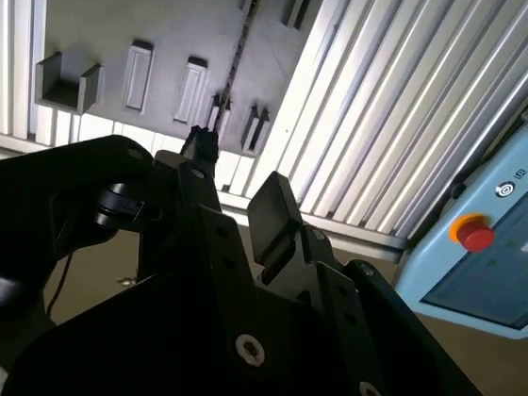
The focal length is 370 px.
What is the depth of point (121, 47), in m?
0.31
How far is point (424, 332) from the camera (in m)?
0.09
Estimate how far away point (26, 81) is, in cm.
32.8
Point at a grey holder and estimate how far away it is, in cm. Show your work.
Position in the image: (61, 93)
Edges: (36, 74), (97, 90)
Span in the image = √((97 - 36)² + (90 - 74)²) = 63 px
Actual span ≈ 4.8 cm
Depth = focal length · actual span / span in the image = 370 · 4.8 / 63 = 28.2 cm
